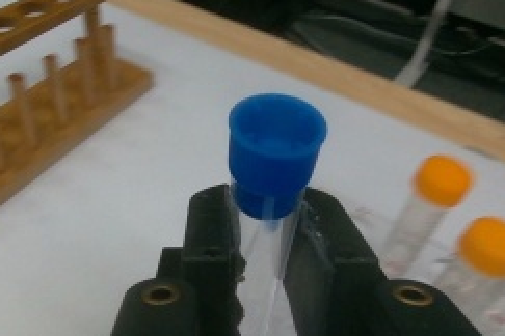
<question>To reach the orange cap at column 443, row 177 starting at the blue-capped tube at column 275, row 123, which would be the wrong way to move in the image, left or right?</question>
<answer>left</answer>
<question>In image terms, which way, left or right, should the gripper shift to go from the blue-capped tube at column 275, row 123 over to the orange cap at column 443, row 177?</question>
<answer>right</answer>
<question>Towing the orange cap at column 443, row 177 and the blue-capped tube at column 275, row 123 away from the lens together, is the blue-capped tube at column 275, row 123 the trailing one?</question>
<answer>yes</answer>
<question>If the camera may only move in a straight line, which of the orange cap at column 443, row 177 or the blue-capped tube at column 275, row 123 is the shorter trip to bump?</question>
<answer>the blue-capped tube</answer>
